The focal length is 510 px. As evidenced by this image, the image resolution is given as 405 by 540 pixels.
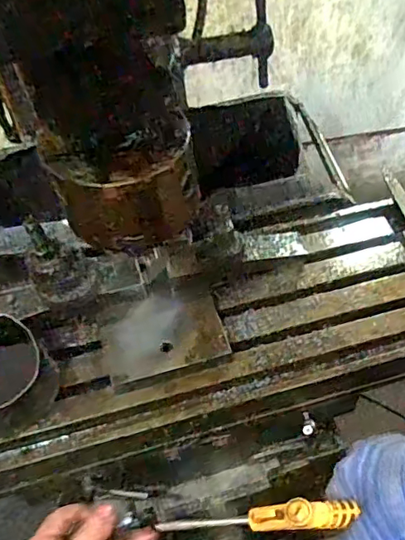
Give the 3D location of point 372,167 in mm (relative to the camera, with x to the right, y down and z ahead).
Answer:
(686, -386, 2116)

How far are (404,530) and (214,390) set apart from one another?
273 mm

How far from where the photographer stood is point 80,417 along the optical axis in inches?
21.11

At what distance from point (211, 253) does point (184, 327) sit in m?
0.10

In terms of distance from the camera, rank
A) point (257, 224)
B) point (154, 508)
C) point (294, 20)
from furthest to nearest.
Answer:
point (294, 20), point (257, 224), point (154, 508)

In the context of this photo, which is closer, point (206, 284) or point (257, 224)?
point (206, 284)

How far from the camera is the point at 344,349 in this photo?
0.56 m

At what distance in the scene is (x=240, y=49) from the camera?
0.44 m

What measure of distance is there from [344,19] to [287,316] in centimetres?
142.0

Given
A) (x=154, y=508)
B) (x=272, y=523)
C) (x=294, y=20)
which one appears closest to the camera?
(x=272, y=523)

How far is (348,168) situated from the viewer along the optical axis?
2.10 m

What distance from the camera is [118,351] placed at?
0.57 meters

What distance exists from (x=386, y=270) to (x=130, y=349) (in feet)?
1.07

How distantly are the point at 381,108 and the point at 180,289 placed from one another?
1.62 meters

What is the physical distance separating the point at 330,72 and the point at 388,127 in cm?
36.2

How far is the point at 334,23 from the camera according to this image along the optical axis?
1.72 meters

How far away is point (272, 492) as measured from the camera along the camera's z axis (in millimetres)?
636

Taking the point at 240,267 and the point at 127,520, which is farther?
the point at 240,267

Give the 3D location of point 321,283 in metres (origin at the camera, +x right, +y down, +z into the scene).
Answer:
(0.146, 0.020, 0.622)

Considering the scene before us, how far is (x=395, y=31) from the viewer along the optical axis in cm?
176.3

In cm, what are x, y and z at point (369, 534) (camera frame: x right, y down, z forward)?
(11.2, 17.8, 30.5)

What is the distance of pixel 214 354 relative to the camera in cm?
54.3

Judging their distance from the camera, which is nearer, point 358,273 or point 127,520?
point 127,520
